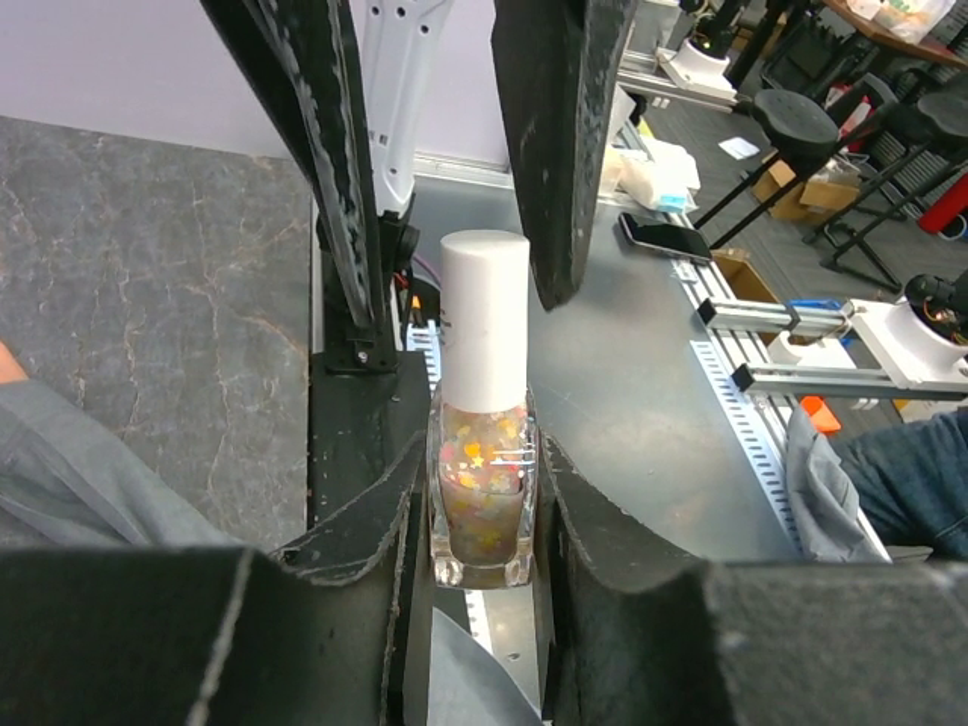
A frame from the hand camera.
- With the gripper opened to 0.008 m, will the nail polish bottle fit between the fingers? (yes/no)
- No
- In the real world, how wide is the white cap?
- 0.015 m
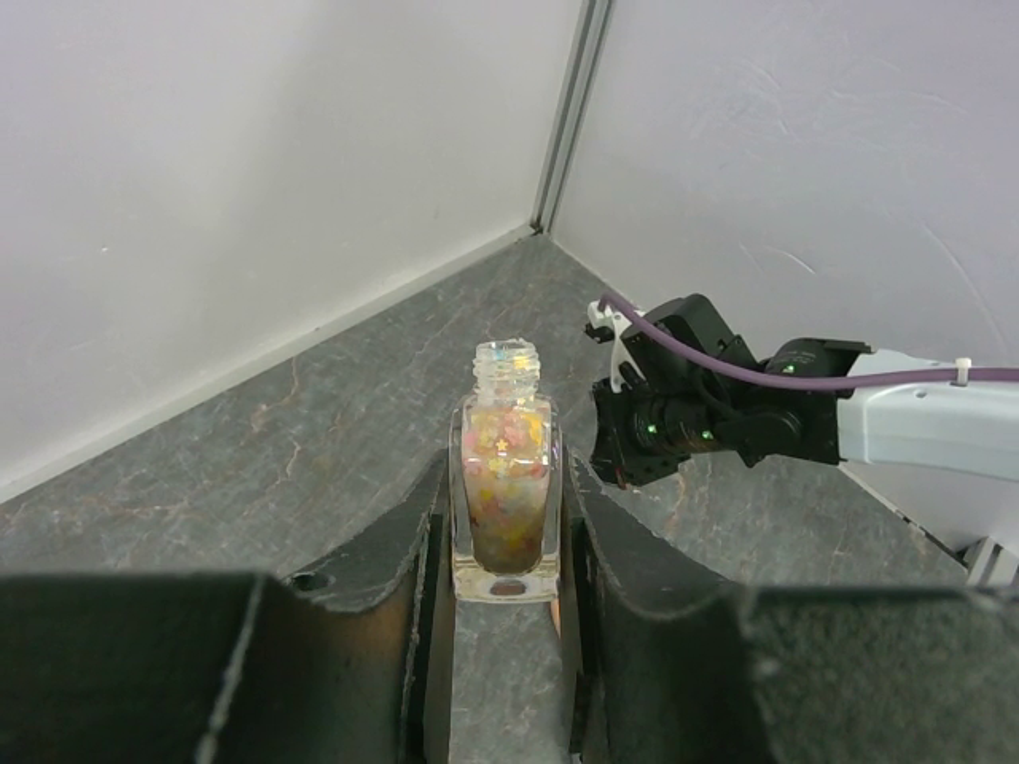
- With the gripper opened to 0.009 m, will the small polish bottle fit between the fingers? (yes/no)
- No
